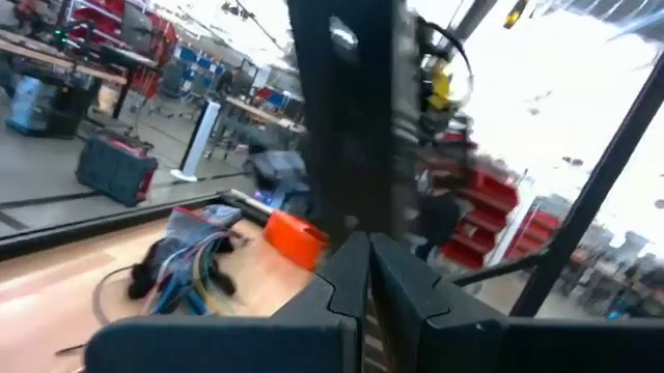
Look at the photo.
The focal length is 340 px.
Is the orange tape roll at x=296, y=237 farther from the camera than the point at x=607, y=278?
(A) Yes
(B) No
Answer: B
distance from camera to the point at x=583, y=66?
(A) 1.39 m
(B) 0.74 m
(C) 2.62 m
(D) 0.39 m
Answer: C
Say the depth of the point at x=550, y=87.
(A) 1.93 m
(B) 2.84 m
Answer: B
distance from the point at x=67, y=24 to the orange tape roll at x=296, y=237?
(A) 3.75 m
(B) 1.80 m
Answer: A
